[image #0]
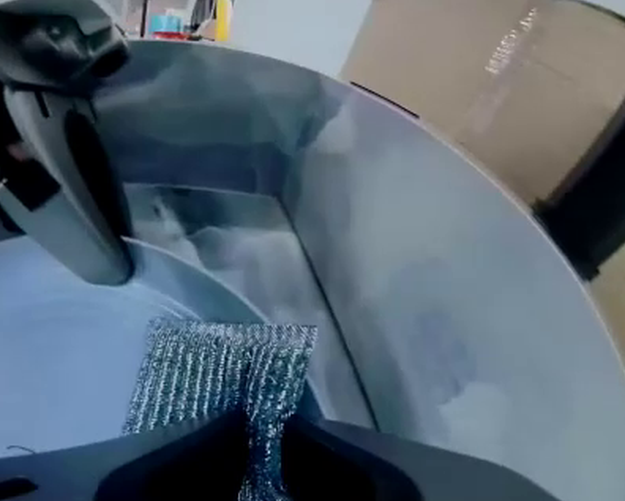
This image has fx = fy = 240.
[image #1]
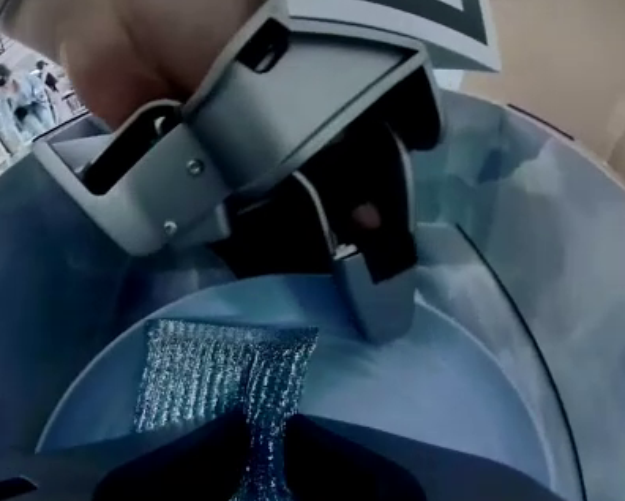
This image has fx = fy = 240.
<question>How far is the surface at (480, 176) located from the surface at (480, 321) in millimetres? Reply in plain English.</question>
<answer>The surface at (480, 176) and the surface at (480, 321) sit about 137 mm from each other.</answer>
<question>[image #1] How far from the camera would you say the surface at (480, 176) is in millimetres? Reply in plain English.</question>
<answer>The depth of the surface at (480, 176) is 214 mm.</answer>
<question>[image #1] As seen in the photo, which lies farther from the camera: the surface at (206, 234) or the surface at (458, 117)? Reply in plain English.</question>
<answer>From the camera's viewpoint, the farther of the surface at (206, 234) and the surface at (458, 117) is the surface at (458, 117).</answer>
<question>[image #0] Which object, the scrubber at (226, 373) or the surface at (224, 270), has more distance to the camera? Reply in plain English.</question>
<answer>Of the pair the scrubber at (226, 373) and the surface at (224, 270), the one farther out is the surface at (224, 270).</answer>
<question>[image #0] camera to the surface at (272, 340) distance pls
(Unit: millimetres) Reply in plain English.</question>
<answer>The range from the camera to the surface at (272, 340) is 108 mm.</answer>
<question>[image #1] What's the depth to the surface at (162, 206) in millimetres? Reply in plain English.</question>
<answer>Measured from the camera, the surface at (162, 206) is 76 mm away.</answer>
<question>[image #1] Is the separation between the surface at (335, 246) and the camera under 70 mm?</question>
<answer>no</answer>
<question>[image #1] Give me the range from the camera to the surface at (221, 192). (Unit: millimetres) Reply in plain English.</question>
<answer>The surface at (221, 192) is at a depth of 80 mm.</answer>
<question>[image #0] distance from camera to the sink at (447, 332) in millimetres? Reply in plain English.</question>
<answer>Along the camera's viewing axis, the sink at (447, 332) is 97 mm out.</answer>
